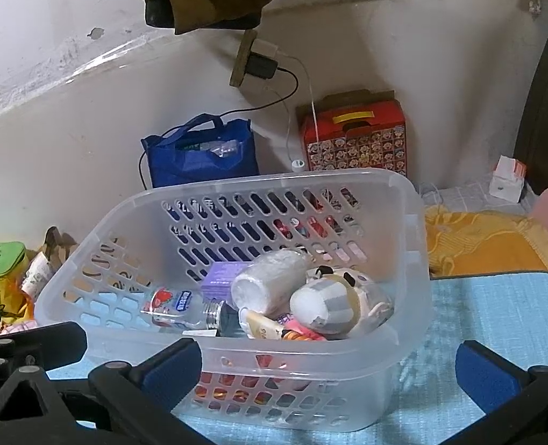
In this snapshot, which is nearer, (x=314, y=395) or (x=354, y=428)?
(x=314, y=395)

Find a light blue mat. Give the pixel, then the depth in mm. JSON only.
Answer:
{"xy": [506, 319], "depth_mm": 306}

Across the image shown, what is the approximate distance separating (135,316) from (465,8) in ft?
3.344

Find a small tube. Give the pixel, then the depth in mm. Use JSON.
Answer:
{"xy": [264, 324], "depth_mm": 302}

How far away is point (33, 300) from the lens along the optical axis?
944mm

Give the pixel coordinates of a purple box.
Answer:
(221, 278)

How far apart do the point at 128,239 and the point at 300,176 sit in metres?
0.185

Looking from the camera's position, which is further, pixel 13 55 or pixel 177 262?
pixel 13 55

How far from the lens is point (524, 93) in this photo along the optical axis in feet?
3.210

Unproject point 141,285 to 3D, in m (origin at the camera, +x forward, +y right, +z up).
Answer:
(0.396, -0.139, -0.062)

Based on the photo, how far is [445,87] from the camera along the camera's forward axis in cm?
96.5

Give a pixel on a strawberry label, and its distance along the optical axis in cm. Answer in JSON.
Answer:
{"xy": [178, 304], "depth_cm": 36.2}

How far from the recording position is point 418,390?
0.278m

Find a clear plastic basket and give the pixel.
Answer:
[404, 190]

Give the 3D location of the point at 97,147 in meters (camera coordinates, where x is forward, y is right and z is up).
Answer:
(0.933, -0.450, 0.192)

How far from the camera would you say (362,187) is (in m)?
0.325

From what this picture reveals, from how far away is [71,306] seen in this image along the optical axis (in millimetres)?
309

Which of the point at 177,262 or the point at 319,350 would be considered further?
the point at 177,262

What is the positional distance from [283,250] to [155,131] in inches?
27.42

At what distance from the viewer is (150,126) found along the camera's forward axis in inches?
36.73

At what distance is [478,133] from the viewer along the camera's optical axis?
104.7 cm

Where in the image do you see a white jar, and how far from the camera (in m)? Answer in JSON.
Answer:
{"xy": [264, 285], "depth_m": 0.315}

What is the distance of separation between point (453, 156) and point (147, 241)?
0.968 m
